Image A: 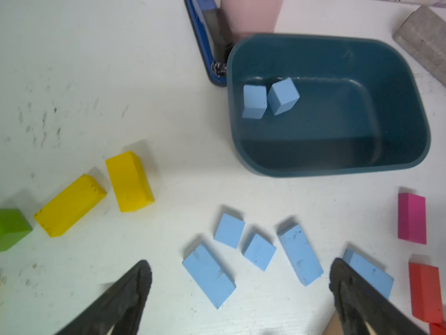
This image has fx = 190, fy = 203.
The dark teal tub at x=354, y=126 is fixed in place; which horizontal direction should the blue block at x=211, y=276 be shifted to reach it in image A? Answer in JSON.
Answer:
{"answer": "right"}
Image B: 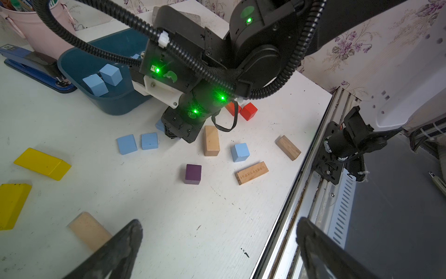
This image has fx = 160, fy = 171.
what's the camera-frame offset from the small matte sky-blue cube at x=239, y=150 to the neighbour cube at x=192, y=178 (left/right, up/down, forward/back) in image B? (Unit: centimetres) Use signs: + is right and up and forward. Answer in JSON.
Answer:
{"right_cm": -9.4, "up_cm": -4.6, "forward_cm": -5.1}
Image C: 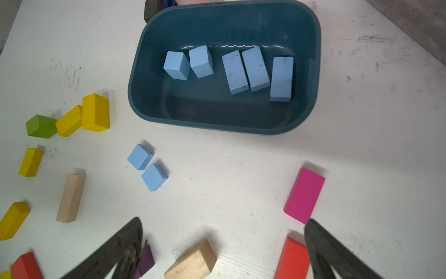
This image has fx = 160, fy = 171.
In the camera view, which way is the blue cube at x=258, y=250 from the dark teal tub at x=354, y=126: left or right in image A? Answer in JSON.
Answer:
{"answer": "left"}
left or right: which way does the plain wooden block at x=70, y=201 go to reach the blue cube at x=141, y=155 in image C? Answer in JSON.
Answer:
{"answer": "right"}
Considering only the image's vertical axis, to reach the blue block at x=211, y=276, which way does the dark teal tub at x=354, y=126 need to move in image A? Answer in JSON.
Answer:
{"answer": "down"}
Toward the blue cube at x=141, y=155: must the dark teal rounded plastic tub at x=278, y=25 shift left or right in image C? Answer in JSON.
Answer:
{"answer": "left"}
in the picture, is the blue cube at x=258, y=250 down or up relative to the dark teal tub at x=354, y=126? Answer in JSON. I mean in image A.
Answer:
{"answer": "down"}
